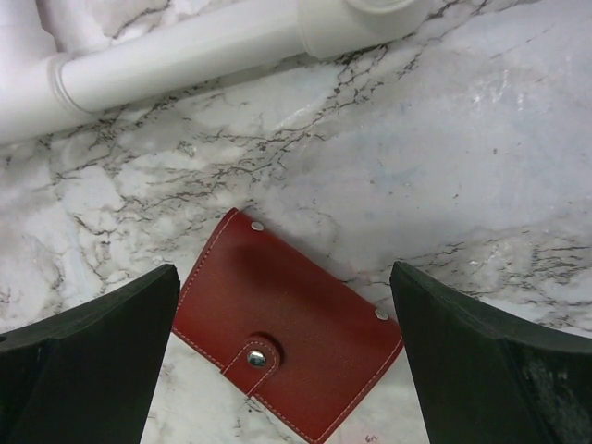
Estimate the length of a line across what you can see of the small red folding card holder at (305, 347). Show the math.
Real span ~ 10.2 cm
Edge pixels: (194, 267), (366, 393)
Span in the image = sqrt((366 - 194)**2 + (393 - 267)**2) = 213 px
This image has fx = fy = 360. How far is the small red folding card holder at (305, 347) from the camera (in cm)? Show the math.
Distance from the camera = focal length * real span / span in the image = 360 * 10.2 / 213 = 17.2 cm
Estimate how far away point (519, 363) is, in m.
0.063
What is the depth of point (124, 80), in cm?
16.4
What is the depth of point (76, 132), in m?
0.210
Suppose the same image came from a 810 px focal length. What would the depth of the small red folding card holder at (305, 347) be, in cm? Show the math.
Distance from the camera = focal length * real span / span in the image = 810 * 10.2 / 213 = 38.8 cm
